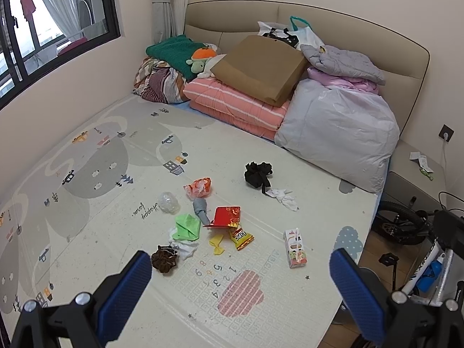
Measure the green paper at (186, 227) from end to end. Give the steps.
Actual size ≈ 8.9 cm
Opposite edges: (185, 240), (188, 214)
Size in pixels = √((188 − 185)² + (240 − 214)²) = 26 px
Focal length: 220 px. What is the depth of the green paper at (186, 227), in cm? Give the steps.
Depth = focal length × actual size / size in pixels = 220 × 8.9 / 26 = 75.3 cm
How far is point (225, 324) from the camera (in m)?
0.536
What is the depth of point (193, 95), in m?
1.105
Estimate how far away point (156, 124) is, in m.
1.134
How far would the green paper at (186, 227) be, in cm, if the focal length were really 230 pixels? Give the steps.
Depth = focal length × actual size / size in pixels = 230 × 8.9 / 26 = 78.7 cm
